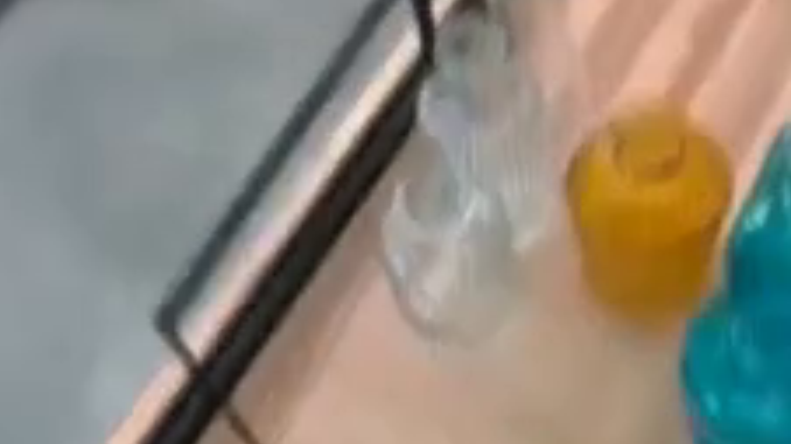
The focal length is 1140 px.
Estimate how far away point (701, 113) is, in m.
0.66
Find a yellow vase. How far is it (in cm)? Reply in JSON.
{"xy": [645, 176], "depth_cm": 47.7}
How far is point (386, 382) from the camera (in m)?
0.55
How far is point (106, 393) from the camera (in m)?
1.62
